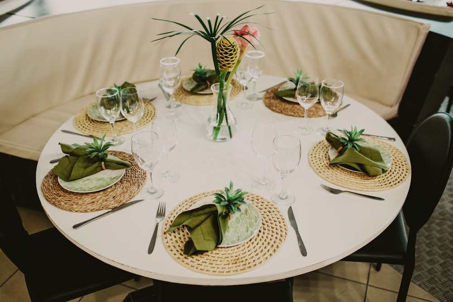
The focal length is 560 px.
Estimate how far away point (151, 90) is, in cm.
251.2
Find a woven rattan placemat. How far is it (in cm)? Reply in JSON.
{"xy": [229, 254], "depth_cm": 158.9}
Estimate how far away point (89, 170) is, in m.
1.870
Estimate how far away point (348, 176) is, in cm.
186.3
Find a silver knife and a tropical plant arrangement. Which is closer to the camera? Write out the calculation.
Silver knife: at (106, 213), depth: about 173.0 cm
Tropical plant arrangement: at (222, 50), depth: about 190.7 cm
Compare the depths: 173.0 < 190.7
Closer: silver knife
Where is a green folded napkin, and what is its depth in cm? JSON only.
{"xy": [83, 162], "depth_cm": 187.9}
